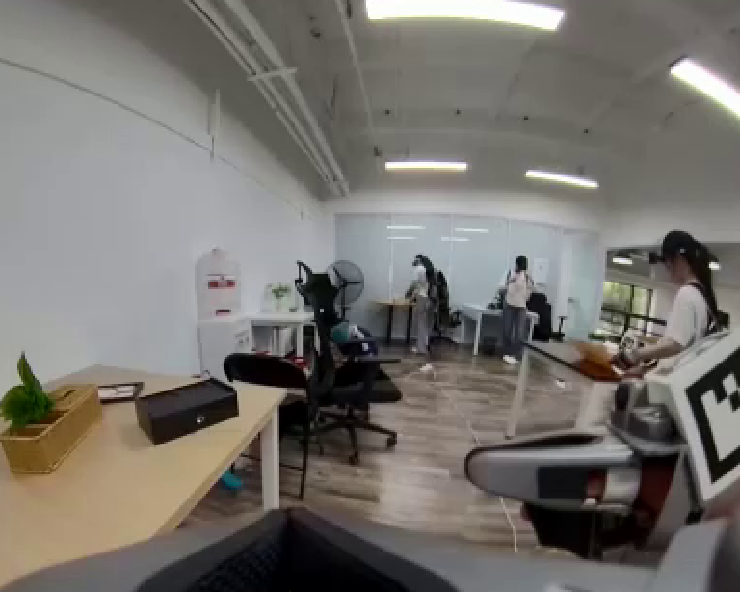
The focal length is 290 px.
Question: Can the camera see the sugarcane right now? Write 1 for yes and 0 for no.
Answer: 0

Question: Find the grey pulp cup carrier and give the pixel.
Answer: I don't see the grey pulp cup carrier anywhere in the frame.

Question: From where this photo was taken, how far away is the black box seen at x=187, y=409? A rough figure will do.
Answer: 0.5 meters, roughly.

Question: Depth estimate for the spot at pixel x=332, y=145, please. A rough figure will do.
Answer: The camera is 4.3 meters from the spot at pixel x=332, y=145.

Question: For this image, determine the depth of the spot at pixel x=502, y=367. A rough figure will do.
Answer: Maybe 4.4 meters.

